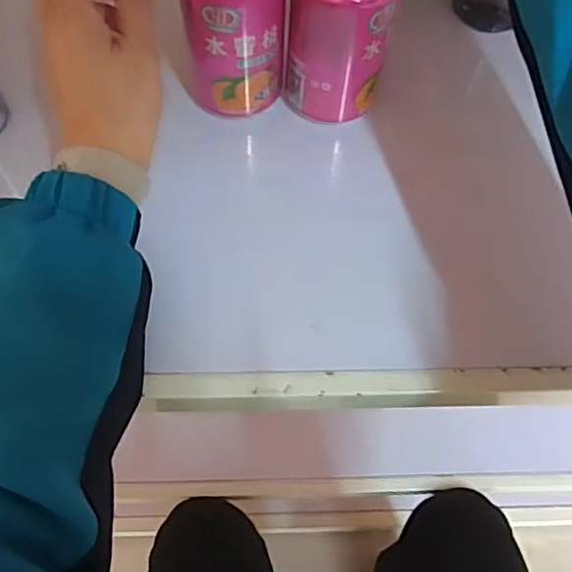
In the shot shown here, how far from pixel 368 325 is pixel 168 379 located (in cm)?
12.1

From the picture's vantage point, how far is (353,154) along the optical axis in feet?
1.380

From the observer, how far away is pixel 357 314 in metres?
0.368

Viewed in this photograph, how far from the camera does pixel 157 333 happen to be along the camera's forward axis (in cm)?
34.3

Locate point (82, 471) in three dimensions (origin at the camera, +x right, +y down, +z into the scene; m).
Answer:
(-0.099, 0.091, 0.295)

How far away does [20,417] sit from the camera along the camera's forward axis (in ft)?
0.885

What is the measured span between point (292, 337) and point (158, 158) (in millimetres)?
143

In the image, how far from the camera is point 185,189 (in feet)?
1.265

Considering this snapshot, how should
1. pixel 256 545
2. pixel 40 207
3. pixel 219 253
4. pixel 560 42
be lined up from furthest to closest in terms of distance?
pixel 256 545
pixel 219 253
pixel 40 207
pixel 560 42

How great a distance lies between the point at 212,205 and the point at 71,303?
12.6 cm

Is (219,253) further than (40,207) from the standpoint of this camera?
Yes

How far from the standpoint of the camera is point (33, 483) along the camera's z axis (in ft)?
0.890

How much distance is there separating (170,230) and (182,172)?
4.4 cm

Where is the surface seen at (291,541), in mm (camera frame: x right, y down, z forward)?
(9, 429, 1011)

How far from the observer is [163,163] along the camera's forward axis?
1.280 ft

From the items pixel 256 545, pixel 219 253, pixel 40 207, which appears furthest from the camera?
pixel 256 545

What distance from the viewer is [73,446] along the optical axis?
0.948ft

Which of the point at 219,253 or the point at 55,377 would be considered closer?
the point at 55,377

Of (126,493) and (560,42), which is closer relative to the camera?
(560,42)

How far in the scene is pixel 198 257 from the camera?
14.46 inches

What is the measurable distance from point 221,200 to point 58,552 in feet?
0.714

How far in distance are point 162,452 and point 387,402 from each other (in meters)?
0.442

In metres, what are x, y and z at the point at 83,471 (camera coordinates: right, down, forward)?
(-0.098, 0.091, 0.295)
